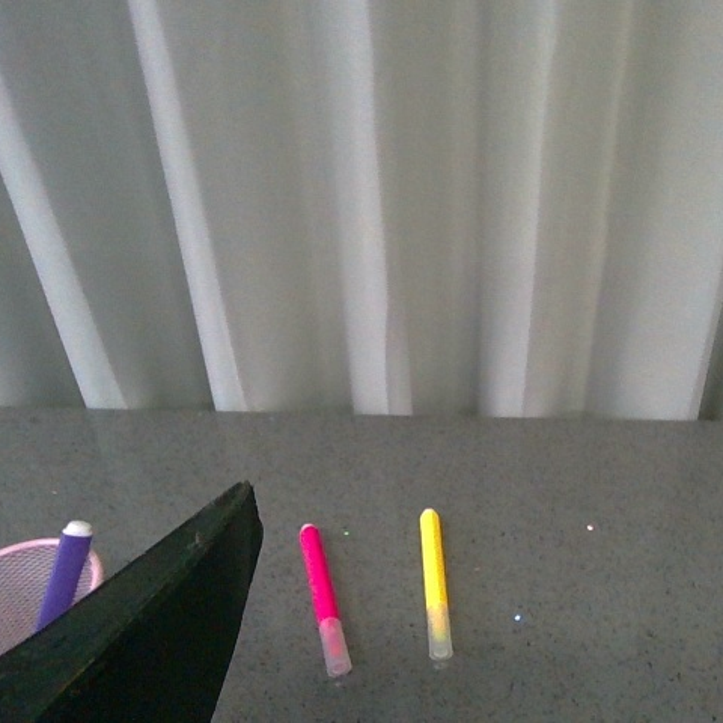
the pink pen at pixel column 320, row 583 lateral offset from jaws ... left: 10.0cm
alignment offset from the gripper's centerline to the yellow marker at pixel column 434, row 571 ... left: 1.8cm and down: 28.1cm
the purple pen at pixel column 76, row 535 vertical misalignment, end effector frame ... down: 15.9cm
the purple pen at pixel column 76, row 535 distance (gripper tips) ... 29.4cm
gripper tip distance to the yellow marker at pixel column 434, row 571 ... 36.5cm
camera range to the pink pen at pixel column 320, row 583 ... 43.3cm
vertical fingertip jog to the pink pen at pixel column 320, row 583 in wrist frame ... down: 28.2cm
